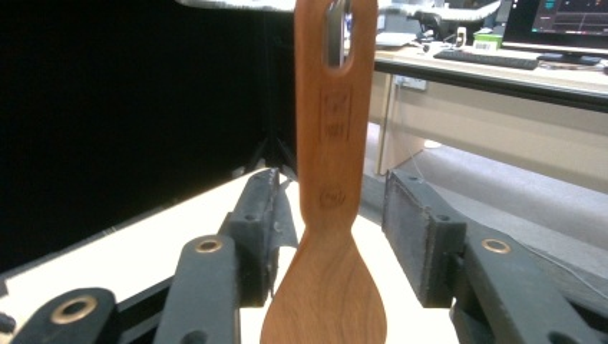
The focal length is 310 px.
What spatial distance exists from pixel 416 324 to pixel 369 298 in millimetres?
389

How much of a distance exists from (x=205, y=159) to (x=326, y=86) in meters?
1.282

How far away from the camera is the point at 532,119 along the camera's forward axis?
1415mm

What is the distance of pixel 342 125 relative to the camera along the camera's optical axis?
0.291 feet

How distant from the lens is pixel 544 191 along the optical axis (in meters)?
2.004

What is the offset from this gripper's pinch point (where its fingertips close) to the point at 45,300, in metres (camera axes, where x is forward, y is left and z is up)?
(0.348, 0.393, -0.185)

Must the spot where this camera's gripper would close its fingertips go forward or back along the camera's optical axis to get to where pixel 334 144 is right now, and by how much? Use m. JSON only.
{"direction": "back", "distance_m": 0.022}

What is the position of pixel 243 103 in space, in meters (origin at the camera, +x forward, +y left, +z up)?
(1.369, 0.265, 0.298)

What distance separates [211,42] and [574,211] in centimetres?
218.0

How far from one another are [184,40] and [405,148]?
1.611 meters

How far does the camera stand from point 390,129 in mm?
1933

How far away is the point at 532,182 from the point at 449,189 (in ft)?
1.977

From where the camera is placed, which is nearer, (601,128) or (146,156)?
(146,156)

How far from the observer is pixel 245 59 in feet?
4.261

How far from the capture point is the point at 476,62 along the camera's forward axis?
1.568 meters

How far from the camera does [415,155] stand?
2.401 m

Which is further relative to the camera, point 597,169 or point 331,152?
point 597,169

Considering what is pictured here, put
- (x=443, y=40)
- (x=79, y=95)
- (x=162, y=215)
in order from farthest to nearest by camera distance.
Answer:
(x=443, y=40) > (x=79, y=95) > (x=162, y=215)

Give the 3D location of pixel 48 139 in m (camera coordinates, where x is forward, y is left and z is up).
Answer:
(0.853, 0.705, 0.088)

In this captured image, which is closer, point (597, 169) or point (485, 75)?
point (485, 75)

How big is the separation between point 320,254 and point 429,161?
2.438m

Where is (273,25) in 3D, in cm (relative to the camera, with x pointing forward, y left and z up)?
(129.0, 12.6, 60.9)

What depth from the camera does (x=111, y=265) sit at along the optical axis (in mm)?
516

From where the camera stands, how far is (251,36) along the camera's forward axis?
1.274 m

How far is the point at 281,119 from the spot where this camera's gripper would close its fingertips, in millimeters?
1452

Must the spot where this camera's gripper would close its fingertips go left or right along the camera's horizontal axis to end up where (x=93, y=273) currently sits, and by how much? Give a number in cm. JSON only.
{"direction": "left", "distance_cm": 35.0}

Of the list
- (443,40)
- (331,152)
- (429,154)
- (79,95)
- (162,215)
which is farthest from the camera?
(429,154)
